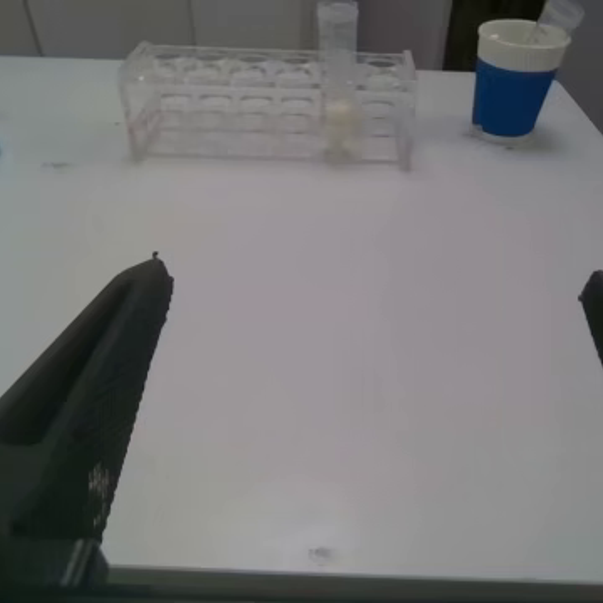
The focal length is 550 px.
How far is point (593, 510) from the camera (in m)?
0.236
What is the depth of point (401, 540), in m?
0.224
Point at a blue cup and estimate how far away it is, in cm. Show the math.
Location: (520, 61)
Edge pixels: (476, 78), (550, 83)
Apparent span = sqrt((550 - 476)^2 + (83 - 78)^2) = 74 px
Real span: about 6.3 cm
Distance from the camera = focal length * real span / apparent span = 550 * 6.3 / 74 = 46.8 cm
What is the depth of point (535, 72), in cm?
45.7
